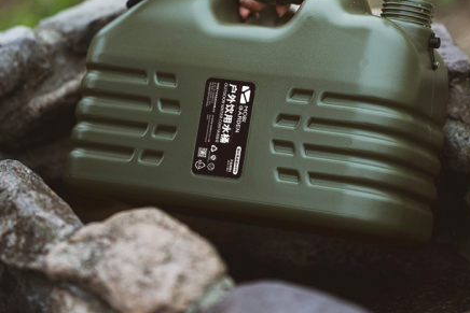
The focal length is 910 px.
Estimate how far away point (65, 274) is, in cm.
80.2
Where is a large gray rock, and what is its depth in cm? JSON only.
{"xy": [141, 264], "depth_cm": 77.2}
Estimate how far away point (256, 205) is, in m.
0.966
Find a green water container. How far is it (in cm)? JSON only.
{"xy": [268, 111], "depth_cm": 98.0}
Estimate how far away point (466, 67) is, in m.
1.134
